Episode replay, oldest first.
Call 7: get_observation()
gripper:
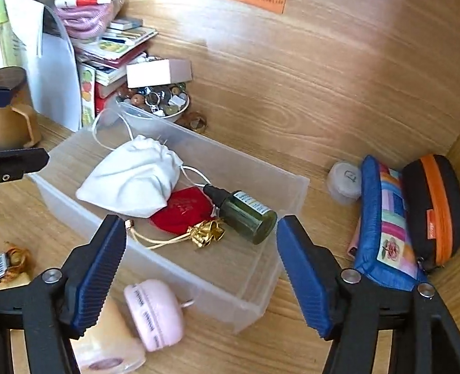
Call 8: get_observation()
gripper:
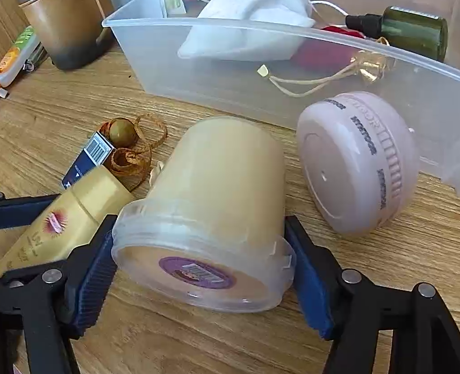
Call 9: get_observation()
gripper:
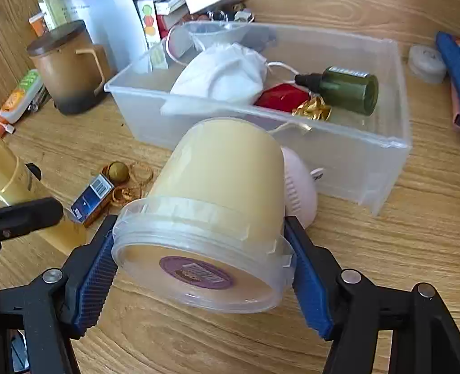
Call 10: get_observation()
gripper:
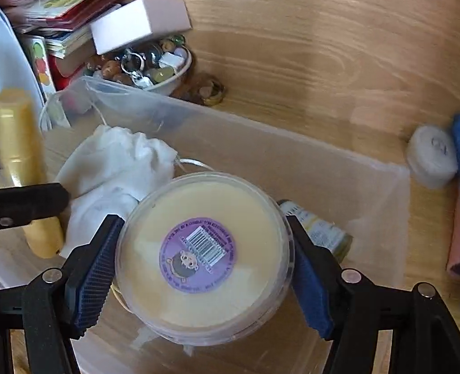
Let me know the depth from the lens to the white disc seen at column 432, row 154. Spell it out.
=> Twenty-two centimetres.
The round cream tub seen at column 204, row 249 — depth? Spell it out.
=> Ten centimetres.
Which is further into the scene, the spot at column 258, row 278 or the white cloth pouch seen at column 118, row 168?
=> The white cloth pouch seen at column 118, row 168.
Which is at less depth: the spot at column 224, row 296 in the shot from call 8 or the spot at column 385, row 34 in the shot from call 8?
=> The spot at column 224, row 296 in the shot from call 8.
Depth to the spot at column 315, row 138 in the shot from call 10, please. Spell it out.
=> Twenty-seven centimetres.
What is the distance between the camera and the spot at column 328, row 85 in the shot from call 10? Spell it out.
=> Twenty-six centimetres.
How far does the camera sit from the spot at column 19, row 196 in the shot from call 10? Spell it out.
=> Ten centimetres.
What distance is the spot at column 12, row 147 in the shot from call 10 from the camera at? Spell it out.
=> Ten centimetres.
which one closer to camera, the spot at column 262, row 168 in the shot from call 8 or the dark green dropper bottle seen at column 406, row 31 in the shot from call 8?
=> The spot at column 262, row 168 in the shot from call 8.
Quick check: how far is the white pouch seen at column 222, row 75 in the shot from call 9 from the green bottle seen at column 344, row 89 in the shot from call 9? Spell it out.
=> Twelve centimetres.
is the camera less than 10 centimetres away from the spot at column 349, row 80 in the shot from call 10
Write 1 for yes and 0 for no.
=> 0
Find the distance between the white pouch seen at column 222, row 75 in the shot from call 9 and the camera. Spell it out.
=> Twenty-six centimetres.
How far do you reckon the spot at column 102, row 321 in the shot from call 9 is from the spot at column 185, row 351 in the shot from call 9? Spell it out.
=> Seven centimetres.
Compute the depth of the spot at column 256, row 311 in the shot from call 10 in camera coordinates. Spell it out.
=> Nine centimetres.
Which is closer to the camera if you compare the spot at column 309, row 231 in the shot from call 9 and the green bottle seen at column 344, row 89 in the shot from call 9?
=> The spot at column 309, row 231 in the shot from call 9.
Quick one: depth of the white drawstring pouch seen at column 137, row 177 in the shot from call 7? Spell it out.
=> Twenty-nine centimetres.
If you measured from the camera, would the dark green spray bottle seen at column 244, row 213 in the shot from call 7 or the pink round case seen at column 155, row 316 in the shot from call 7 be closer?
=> The pink round case.
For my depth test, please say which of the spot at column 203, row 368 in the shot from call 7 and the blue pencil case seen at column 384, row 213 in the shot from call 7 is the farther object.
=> The blue pencil case seen at column 384, row 213 in the shot from call 7.
